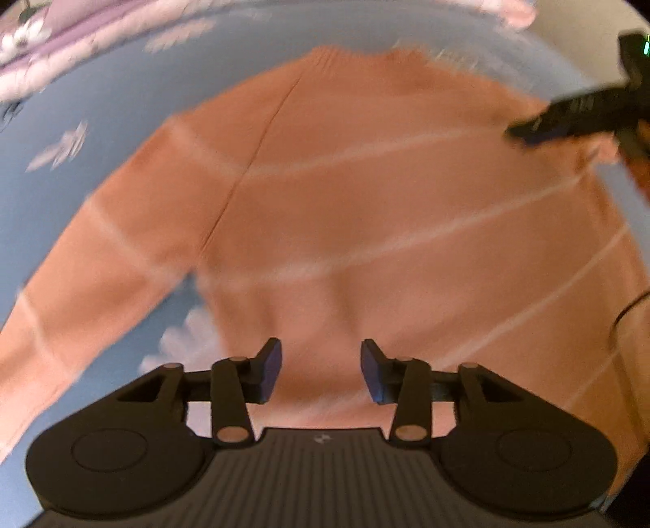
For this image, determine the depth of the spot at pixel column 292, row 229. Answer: Roughly 203 millimeters
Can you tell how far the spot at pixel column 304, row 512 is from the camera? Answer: Roughly 39 millimeters
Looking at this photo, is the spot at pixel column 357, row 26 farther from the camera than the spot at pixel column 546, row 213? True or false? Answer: True
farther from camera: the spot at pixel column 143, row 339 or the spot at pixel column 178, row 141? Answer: The spot at pixel column 178, row 141
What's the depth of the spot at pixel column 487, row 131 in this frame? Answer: Roughly 262 millimeters
